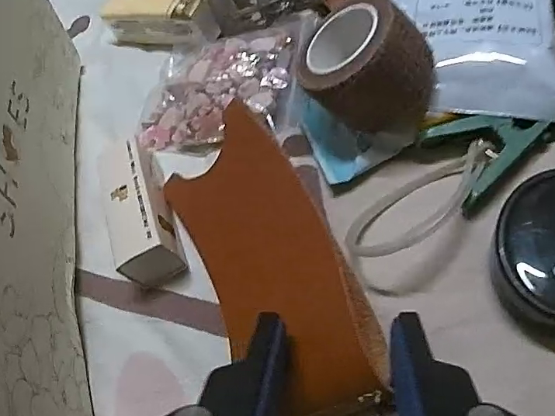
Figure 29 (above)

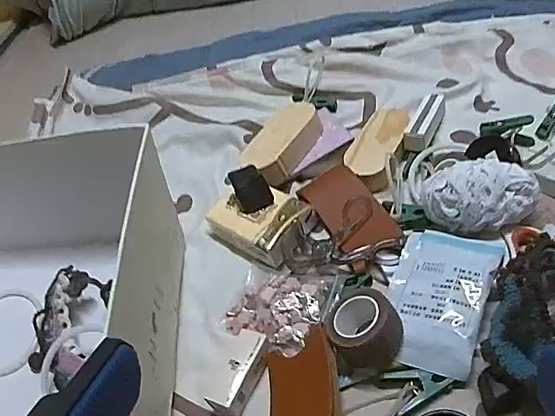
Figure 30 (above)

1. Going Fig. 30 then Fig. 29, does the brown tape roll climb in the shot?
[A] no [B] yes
B
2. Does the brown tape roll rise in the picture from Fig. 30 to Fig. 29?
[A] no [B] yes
B
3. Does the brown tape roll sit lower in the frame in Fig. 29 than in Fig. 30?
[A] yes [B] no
B
